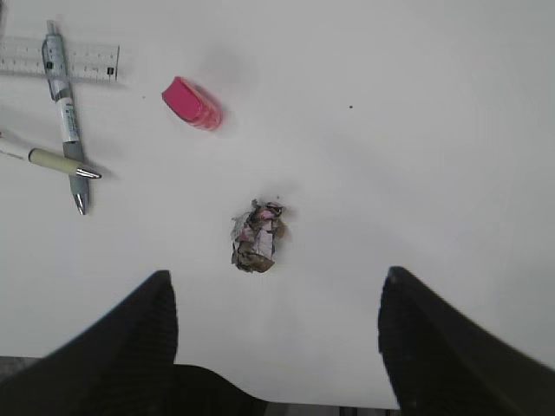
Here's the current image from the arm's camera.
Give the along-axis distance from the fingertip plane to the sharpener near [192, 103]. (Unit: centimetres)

Along the tool axis, the sharpener near [192, 103] sits beyond the tool tip by 17.6 cm.

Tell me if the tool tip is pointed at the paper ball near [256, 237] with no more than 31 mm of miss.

no

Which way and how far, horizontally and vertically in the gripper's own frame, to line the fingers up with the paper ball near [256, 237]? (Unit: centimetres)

To line the gripper up with the paper ball near [256, 237] in its own frame, it should move 1.0 cm to the left and 7.3 cm down.

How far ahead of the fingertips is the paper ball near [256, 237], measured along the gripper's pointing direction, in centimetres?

Projected onto the approach axis, the distance from the fingertips to the paper ball near [256, 237] comes to 14.9 cm.

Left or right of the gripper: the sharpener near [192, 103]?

The side of the gripper that the sharpener near [192, 103] is on is the left.

